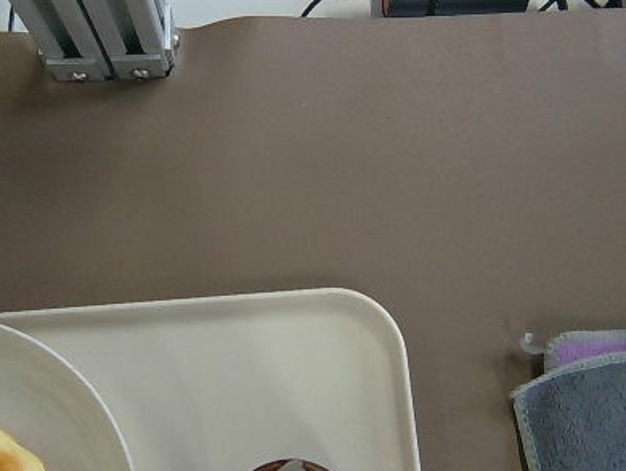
Point to the tray. If something is missing from the image, reply absent.
Answer:
(x=259, y=348)
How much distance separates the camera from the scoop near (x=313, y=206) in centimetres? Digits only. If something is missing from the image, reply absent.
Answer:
absent
